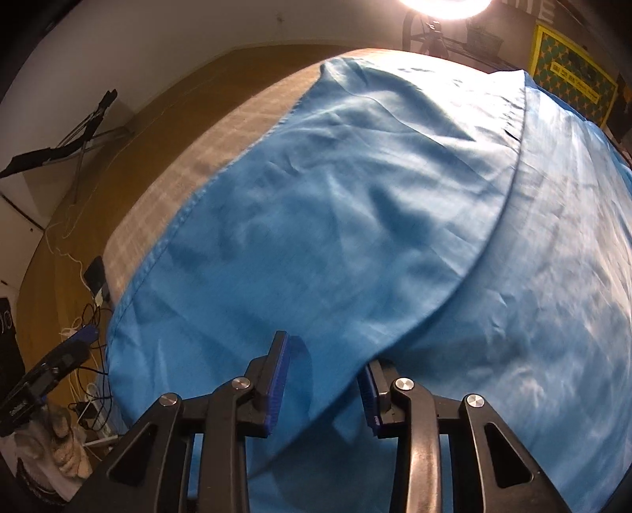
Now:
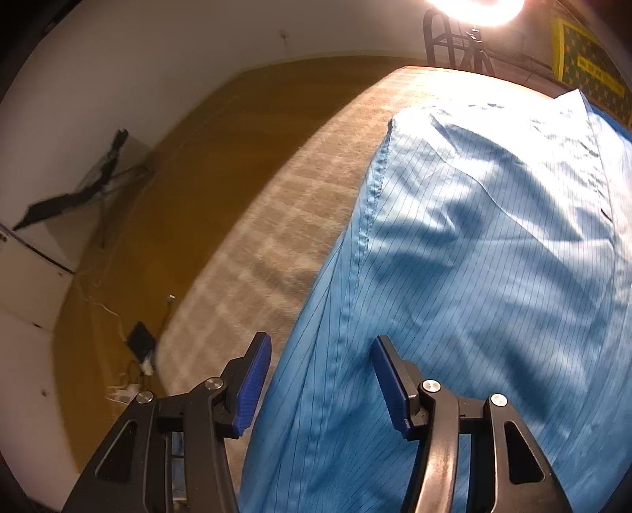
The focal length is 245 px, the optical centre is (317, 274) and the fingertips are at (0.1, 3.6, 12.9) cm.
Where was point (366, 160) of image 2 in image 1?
[295, 100]
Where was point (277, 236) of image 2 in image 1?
[215, 146]
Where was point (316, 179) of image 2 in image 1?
[255, 112]
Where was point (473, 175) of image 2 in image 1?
[373, 96]
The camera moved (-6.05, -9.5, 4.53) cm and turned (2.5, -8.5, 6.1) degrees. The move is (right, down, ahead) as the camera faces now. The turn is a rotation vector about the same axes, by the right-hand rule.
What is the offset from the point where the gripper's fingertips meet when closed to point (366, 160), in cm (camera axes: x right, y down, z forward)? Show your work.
Match in image 1: (295, 100)
Lens distortion: too large to triangulate
Depth ≈ 22.0 cm
Right of the camera ≈ 4.9 cm
Down from the camera ≈ -11.3 cm
From the fingertips = (right, down, depth) − fingertips = (4.9, -11.3, 22.0) − (0.1, 3.6, 12.9) = (4.8, -14.9, 9.1) cm
Is that point where the fingertips would close? no
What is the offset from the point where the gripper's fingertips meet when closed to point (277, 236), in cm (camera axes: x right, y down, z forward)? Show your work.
Match in image 1: (215, 146)
Lens distortion: too large to triangulate
Depth ≈ 21.6 cm
Right of the camera ≈ -3.6 cm
Down from the camera ≈ -3.5 cm
From the fingertips = (right, down, depth) − fingertips = (-3.6, -3.5, 21.6) − (0.1, 3.6, 12.9) = (-3.7, -7.1, 8.7) cm
Is that point where the fingertips would close? no
